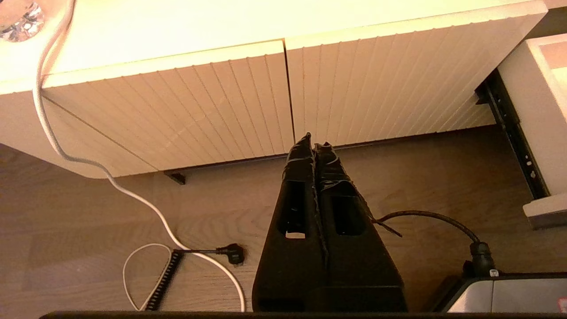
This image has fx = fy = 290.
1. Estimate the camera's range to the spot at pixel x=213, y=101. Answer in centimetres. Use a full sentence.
From the viewpoint of this photo, the spot at pixel x=213, y=101 is 43.3 centimetres away.
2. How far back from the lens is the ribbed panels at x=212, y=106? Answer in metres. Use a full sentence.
Relative to the camera, the ribbed panels at x=212, y=106 sits at a depth of 0.449 metres.
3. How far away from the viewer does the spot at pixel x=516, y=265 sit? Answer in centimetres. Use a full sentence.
The spot at pixel x=516, y=265 appears at a camera distance of 70.4 centimetres.
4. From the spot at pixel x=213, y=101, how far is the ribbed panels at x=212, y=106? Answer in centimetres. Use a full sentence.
The straight-line distance between the spot at pixel x=213, y=101 and the ribbed panels at x=212, y=106 is 1.8 centimetres.
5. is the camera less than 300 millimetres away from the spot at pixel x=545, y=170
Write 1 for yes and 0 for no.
0
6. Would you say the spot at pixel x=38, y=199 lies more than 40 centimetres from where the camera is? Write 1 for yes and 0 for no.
1
